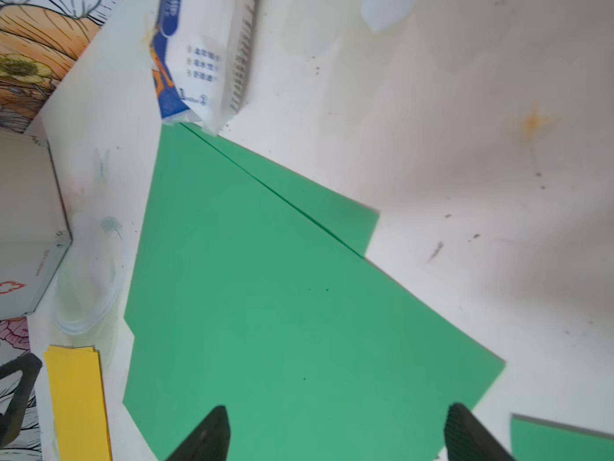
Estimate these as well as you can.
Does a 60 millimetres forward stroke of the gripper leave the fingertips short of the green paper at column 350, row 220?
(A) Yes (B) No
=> (A) Yes
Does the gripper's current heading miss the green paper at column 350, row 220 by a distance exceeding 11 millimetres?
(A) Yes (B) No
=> (A) Yes
